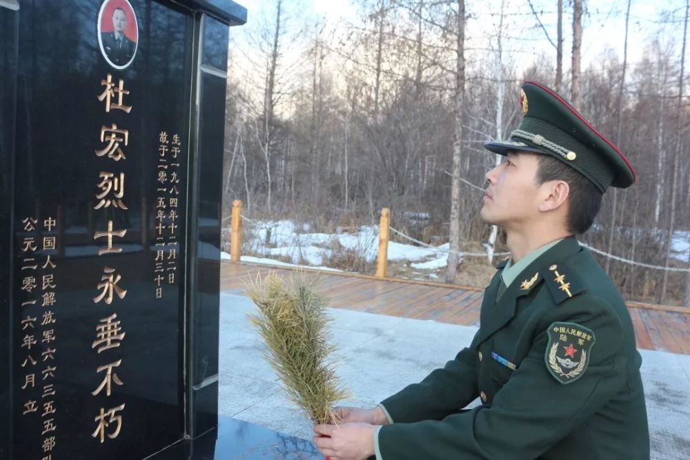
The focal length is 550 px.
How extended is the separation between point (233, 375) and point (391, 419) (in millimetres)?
2313

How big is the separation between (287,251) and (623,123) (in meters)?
8.55

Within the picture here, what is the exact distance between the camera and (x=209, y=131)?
2324 mm

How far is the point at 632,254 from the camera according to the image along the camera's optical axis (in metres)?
12.4

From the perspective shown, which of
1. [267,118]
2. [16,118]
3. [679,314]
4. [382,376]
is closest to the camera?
[16,118]

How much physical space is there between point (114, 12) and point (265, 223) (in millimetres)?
12187

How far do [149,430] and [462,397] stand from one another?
1.25 m

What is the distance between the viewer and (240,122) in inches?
850

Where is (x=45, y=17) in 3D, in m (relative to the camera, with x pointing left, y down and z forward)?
(0.90, -0.64, 1.65)

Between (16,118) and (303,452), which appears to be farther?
(303,452)

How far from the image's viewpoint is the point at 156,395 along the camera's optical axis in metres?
2.22

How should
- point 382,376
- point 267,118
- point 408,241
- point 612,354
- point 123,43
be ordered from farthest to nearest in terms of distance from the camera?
1. point 267,118
2. point 408,241
3. point 382,376
4. point 123,43
5. point 612,354

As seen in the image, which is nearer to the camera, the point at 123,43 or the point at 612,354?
the point at 612,354

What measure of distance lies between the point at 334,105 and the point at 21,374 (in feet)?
66.5

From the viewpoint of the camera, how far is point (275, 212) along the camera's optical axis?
16562 mm

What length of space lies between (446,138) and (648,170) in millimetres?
6136

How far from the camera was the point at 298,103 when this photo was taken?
21.8m

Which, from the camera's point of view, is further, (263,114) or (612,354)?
(263,114)

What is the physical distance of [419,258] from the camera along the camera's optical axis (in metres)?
14.2

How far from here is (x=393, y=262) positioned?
44.3ft

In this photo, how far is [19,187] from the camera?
1618mm

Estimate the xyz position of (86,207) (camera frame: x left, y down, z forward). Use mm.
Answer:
(859, -76, 1815)

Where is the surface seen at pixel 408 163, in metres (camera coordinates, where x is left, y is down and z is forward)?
(-2.06, -2.14, 17.66)
